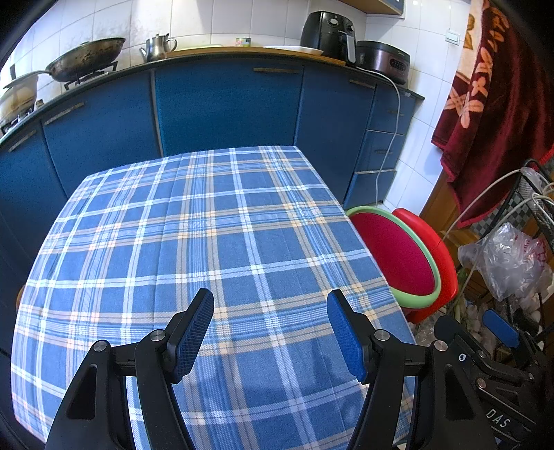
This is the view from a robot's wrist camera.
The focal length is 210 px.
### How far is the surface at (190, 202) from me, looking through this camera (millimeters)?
About 313 millimeters.

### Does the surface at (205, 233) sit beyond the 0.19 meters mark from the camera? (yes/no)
Yes.

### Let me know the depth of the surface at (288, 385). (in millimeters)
About 155 millimeters.

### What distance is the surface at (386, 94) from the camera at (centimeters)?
About 71.2 centimeters.

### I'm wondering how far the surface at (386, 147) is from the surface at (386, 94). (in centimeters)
About 32.0 centimeters.

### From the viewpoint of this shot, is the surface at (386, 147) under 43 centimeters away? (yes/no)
No.

